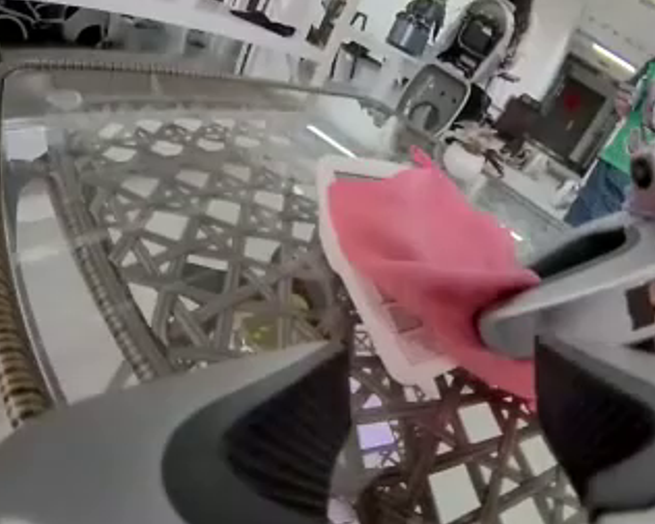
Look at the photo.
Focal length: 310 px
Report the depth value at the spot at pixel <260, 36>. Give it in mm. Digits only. 968
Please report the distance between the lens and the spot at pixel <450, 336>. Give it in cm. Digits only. 14.2
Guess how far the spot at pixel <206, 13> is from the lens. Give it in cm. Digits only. 86.0
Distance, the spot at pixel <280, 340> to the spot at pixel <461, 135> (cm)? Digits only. 37.7
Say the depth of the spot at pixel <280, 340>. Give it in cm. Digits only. 16.7
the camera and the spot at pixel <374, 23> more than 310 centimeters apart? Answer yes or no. Yes.
